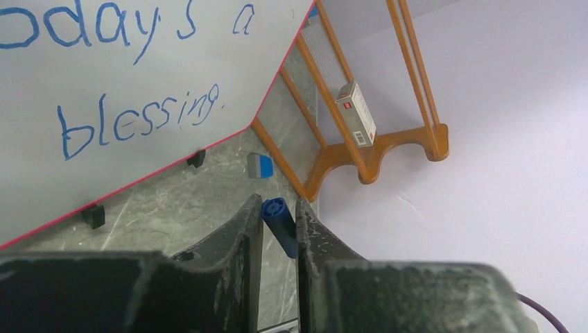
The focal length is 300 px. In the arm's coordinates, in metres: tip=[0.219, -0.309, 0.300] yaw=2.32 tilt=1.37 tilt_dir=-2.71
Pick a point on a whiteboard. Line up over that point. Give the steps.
Whiteboard: pixel (137, 78)
Spot straight below the gripper: (44, 230)
Gap right in the picture ≈ -0.013 m (measured in the arm's xy plane; from this camera angle, the point appears right of the landing spot)
Gap up in the picture ≈ 0.115 m
Picture right, in the arm's axes = (cos(yaw), sin(yaw)) = (cos(2.32), sin(2.32)) = (-0.681, 0.732)
Picture up, in the arm's axes = (-sin(yaw), cos(yaw)) = (-0.732, -0.681)
Move = gap right × picture right + gap up × picture up = -0.013 × (-0.681, 0.732) + 0.115 × (-0.732, -0.681) = (-0.075, -0.088) m
Target = tip + move = (0.219, -0.309) + (-0.075, -0.088) = (0.144, -0.397) m
Length of the move = √((-0.075)² + (-0.088)²) = 0.116 m
Lined up before moving (within 0.02 m)? 0.116 ≥ 0.02, so no
